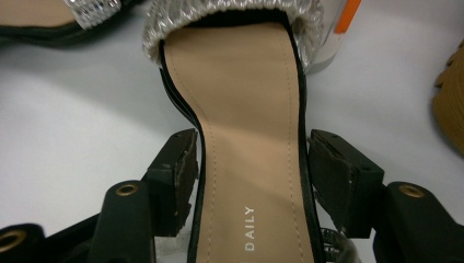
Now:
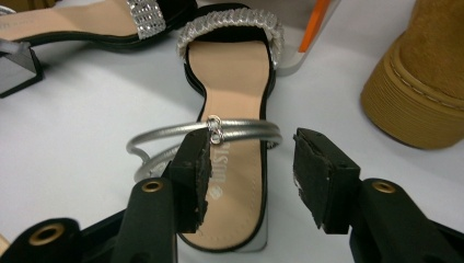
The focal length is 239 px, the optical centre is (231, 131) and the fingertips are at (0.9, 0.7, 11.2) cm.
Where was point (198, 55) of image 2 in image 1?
[180, 54]
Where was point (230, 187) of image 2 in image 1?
out of view
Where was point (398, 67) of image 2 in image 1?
out of view
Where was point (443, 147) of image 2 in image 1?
out of view
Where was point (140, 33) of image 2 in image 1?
[81, 21]
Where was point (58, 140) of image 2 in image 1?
out of view
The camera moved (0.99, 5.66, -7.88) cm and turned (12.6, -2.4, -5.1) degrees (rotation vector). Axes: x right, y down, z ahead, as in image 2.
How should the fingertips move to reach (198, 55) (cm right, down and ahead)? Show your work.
In image 1: (180, 54)
Lens distortion: small
Without the rotation = (180, 54) rotated by (-12.6, 2.4, 5.1) degrees = (197, 106)
Disparity in y = 106 − 55 = 51 px
Pixels from centre = 106 − 131 = -25 px
Depth = (focal length × move down − pixels from centre × move ahead) / disparity = (239 × 5.66 − (-25) × (-7.88)) / 51 = (1352.74 − 197) / 51 = 1155.74 / 51 = 22.7 cm
Right of the camera = (x − centre x) × depth / focal length = (198 − 231) × 22.7 / 239 = -3.1 cm
Down from the camera = (y − centre y) × depth / focal length = (55 − 131) × 22.7 / 239 = -7.2 cm
From the fingertips = (right, down, depth) − fingertips = (-3.1, -7.2, 22.7) − (0.9, 0.7, 11.2) = (-4.0, -7.9, 11.5) cm
Between the fingers? no
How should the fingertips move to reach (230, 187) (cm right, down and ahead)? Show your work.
In image 1: out of view, so can't triangulate
Depth by eye ≈ 14.1 cm
Right of the camera = (x − centre x) × depth / focal length = (230 − 231) × 14.1 / 239 = -0.1 cm
Down from the camera = (y − centre y) × depth / focal length = (187 − 131) × 14.1 / 239 = 3.3 cm
From the fingertips = (right, down, depth) − fingertips = (-0.1, 3.3, 14.1) − (0.9, 0.7, 11.2) = (-1.0, 2.6, 2.9) cm
Between the fingers? no
